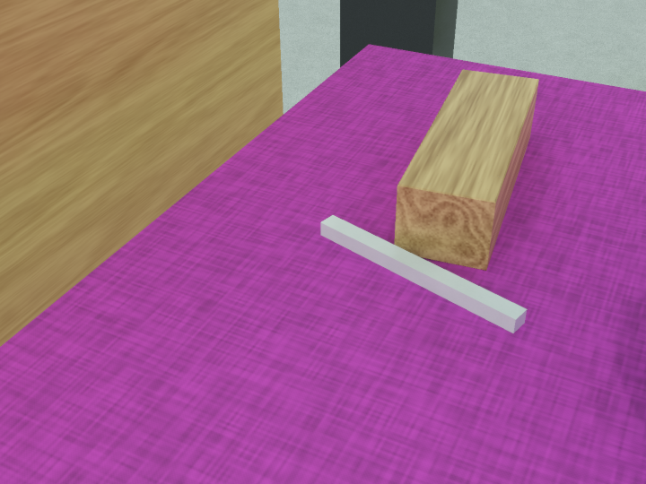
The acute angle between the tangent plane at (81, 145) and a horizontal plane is 90°.
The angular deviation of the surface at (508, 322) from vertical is 1°.
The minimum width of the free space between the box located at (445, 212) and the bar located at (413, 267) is 4 mm.
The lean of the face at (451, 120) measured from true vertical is 90°.
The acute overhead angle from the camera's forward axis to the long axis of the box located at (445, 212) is 21°.
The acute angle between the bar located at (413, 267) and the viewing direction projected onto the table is 47°.
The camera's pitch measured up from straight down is 55°.
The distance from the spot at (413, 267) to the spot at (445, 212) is 37 mm.
